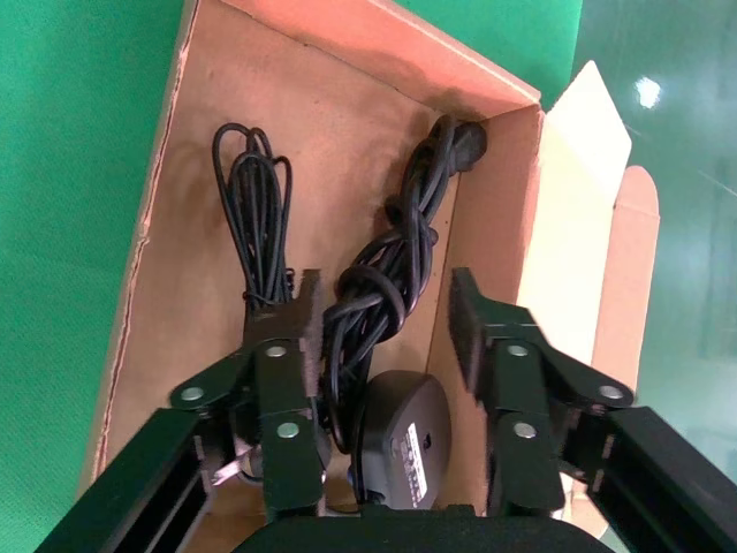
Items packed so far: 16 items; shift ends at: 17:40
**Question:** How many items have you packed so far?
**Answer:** You have packed 16 items so far.

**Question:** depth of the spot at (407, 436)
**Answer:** About 0.217 m

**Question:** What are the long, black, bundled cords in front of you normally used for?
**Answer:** They are normally used to carry electrical power or signals between devices.

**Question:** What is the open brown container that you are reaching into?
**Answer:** Box

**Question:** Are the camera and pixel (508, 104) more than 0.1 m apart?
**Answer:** Yes

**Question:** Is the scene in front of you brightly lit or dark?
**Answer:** Bright

